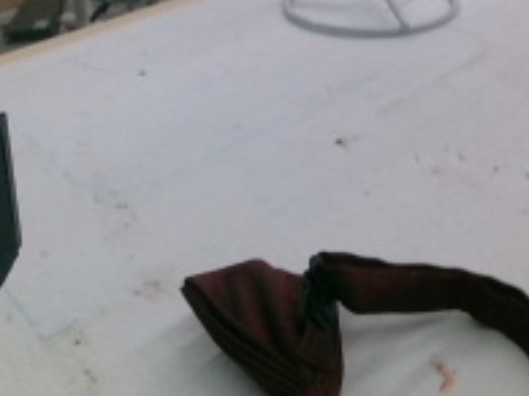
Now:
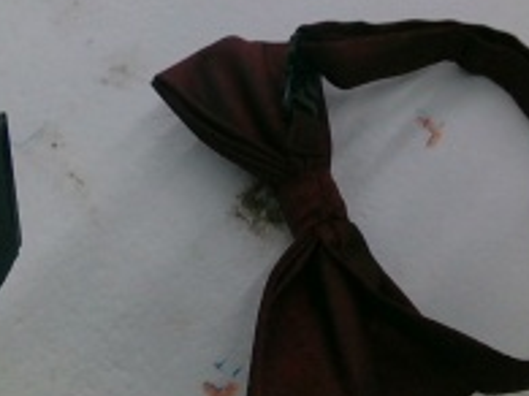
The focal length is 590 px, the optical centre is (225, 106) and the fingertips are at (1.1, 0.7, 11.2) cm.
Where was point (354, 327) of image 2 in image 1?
out of view
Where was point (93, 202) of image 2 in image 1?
out of view
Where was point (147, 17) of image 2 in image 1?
[186, 243]
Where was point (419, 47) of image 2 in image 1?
[429, 289]
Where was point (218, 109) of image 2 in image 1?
[237, 315]
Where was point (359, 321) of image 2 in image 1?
out of view
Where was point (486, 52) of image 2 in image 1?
[496, 304]
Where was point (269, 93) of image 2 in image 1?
[287, 310]
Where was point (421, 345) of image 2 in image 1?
out of view
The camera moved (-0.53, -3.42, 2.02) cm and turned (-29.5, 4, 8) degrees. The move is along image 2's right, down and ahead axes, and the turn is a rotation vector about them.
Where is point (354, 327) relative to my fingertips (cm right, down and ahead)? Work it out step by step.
Match in image 1: out of view, so can't triangulate
Estimated depth: about 14.1 cm
Right of the camera = (x - centre x) * depth / focal length = (354 - 225) * 14.1 / 590 = 3.1 cm
Down from the camera = (y - centre y) * depth / focal length = (327 - 106) * 14.1 / 590 = 5.3 cm
Offset = (right, down, depth) - fingertips = (3.1, 5.3, 14.1) - (1.1, 0.7, 11.2) = (2.0, 4.6, 2.9) cm
Between the fingers? no
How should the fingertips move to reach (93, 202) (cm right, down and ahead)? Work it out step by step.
Match in image 1: out of view, so can't triangulate
Estimated depth: about 18.8 cm
Right of the camera = (x - centre x) * depth / focal length = (93 - 225) * 18.8 / 590 = -4.2 cm
Down from the camera = (y - centre y) * depth / focal length = (202 - 106) * 18.8 / 590 = 3.1 cm
Offset = (right, down, depth) - fingertips = (-4.2, 3.1, 18.8) - (1.1, 0.7, 11.2) = (-5.3, 2.4, 7.6) cm
Between the fingers? no
